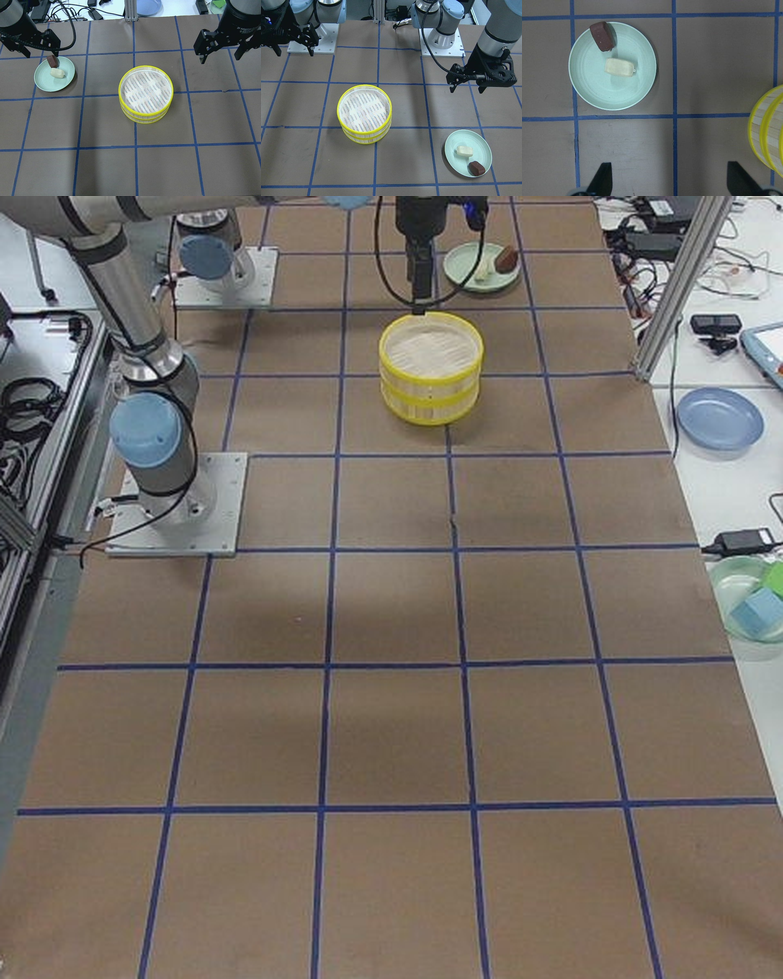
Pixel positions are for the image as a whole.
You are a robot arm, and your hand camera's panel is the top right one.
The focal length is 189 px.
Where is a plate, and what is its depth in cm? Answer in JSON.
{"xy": [616, 92], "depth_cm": 45.4}
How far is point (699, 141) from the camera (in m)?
0.462
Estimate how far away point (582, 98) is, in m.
0.457
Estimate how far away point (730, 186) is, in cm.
14.0
